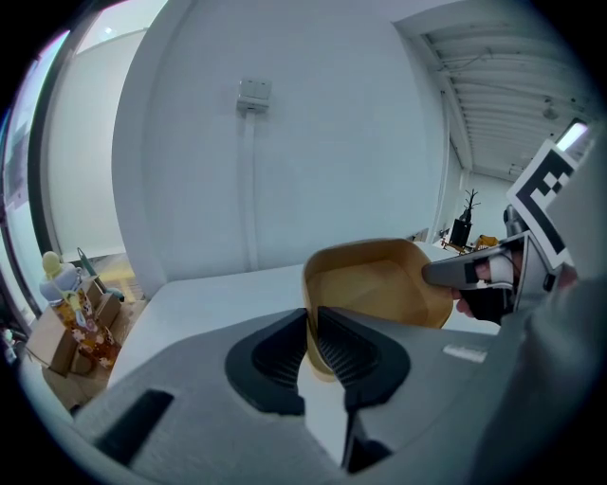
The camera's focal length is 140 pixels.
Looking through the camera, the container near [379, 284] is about 0.158 m away.
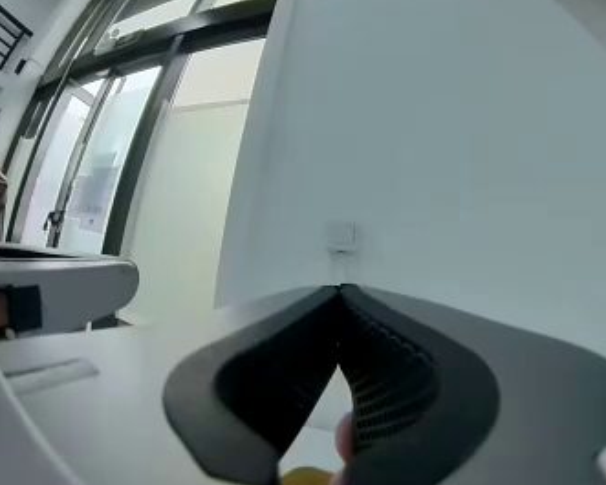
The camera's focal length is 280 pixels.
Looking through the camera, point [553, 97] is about 0.545 m away.
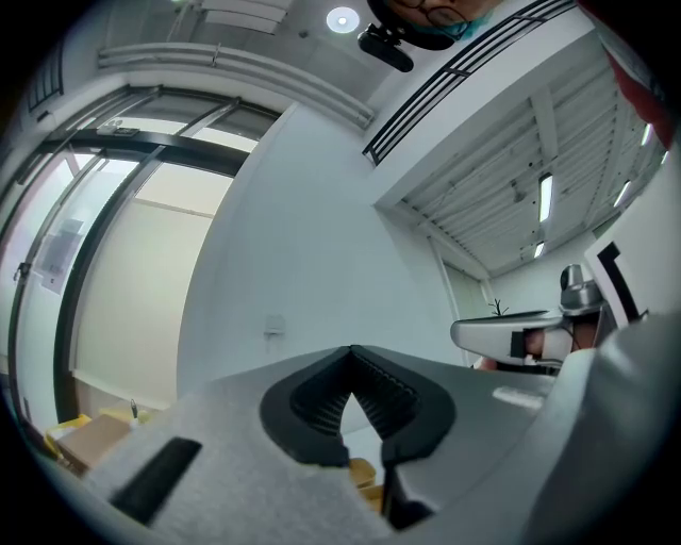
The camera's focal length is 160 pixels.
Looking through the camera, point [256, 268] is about 0.664 m away.
